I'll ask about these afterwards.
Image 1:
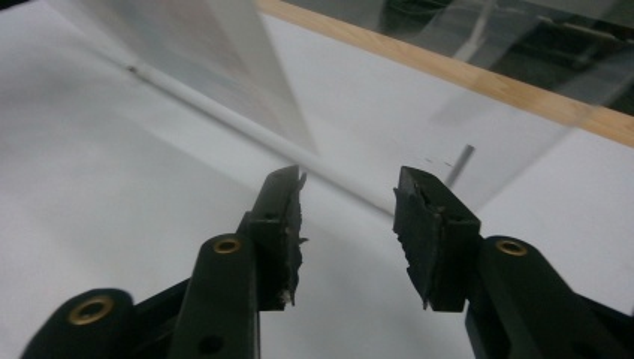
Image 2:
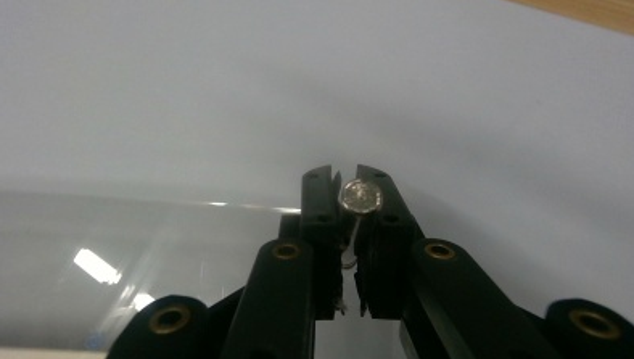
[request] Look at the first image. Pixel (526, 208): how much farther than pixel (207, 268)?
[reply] Looks like 17.8 centimeters.
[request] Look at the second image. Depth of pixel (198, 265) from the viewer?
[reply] It's about 14.0 centimeters away.
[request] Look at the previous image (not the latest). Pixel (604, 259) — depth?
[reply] The camera is 21.8 centimeters from pixel (604, 259).
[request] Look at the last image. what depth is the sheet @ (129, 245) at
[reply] The depth is 14.6 centimeters.
